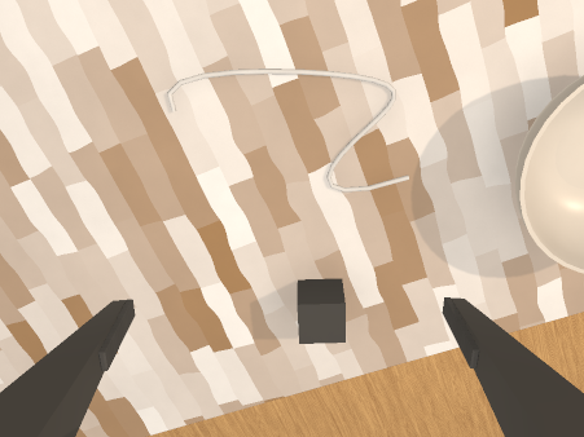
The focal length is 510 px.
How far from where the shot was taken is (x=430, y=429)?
1673 millimetres

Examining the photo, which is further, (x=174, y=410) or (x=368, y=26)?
(x=174, y=410)

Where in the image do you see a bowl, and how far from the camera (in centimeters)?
(575, 175), 39.2 centimeters

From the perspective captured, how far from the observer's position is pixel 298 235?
1.387ft

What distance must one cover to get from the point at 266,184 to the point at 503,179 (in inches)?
7.33

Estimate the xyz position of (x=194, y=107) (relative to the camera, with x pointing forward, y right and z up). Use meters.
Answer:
(0.381, -0.073, 0.083)

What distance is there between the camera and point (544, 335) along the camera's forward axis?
1.511 metres

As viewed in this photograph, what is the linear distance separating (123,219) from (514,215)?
1.049 feet

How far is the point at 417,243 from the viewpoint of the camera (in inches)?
16.67

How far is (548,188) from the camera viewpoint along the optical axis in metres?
0.395

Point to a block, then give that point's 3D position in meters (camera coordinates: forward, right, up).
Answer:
(321, 310), at (0.407, 0.024, -0.074)

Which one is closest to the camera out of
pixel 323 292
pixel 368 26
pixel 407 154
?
pixel 368 26

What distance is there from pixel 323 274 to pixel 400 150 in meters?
0.125

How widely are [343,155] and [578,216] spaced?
0.189 m

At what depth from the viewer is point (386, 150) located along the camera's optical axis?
15.40 inches

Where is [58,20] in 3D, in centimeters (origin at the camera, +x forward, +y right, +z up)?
(35.7, -16.5, 14.0)

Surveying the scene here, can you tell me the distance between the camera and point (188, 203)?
16.25 inches

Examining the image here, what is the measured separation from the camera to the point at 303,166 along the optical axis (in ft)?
1.305
